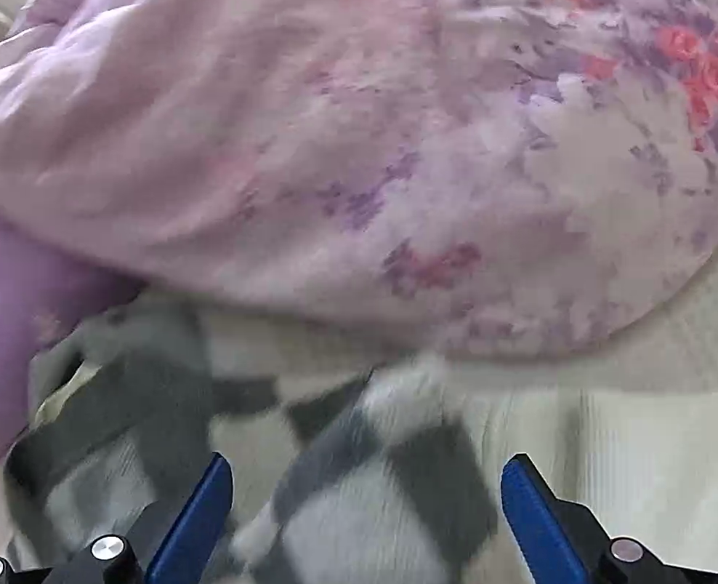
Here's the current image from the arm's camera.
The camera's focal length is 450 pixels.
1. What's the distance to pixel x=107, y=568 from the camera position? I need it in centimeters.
6 cm
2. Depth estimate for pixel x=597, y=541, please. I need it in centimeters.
7 cm
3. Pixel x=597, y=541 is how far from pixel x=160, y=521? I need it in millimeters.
93 mm
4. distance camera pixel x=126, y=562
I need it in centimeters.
7 cm
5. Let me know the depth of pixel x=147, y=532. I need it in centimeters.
8 cm
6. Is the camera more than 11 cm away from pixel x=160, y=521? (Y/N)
N
